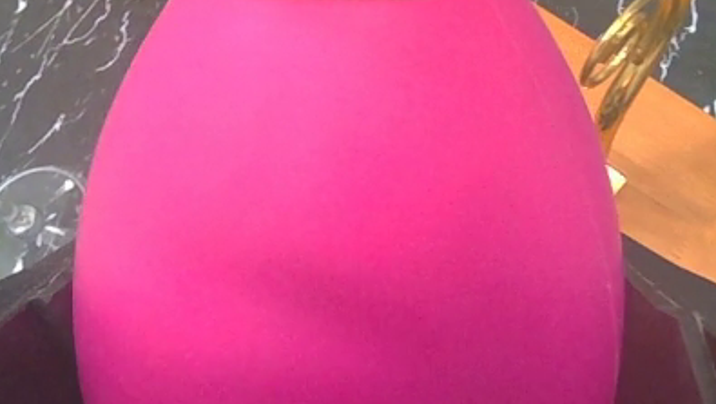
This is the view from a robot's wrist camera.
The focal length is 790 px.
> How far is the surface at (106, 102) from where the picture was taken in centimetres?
Around 43.0 centimeters.
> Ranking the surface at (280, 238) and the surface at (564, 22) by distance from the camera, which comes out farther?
The surface at (564, 22).
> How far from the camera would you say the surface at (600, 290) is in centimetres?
Around 9.0 centimeters.
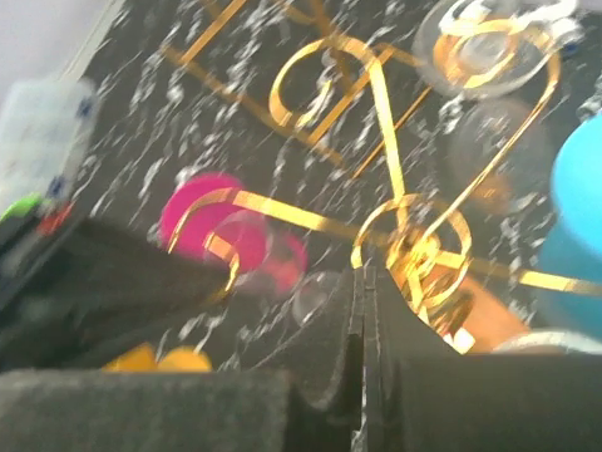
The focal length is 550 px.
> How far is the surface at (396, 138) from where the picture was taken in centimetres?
Around 64.4 centimeters.
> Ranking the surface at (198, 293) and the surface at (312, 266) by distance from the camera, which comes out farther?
The surface at (312, 266).
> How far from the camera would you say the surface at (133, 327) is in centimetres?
Around 26.6 centimeters.
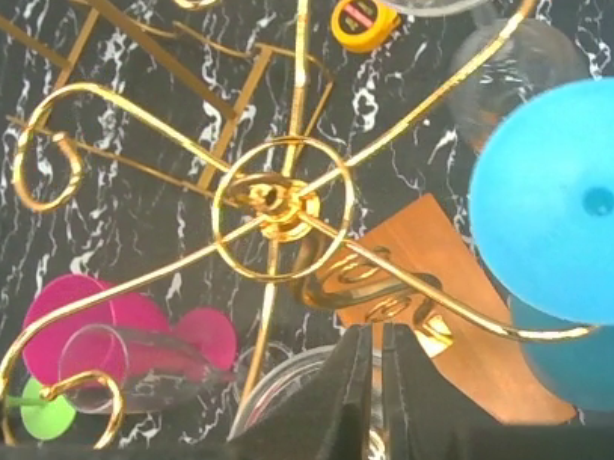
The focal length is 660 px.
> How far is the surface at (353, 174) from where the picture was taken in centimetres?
Around 60.2 centimeters.
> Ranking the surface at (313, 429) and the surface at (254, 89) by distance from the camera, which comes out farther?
The surface at (254, 89).
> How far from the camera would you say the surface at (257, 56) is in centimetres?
Around 68.2 centimeters.
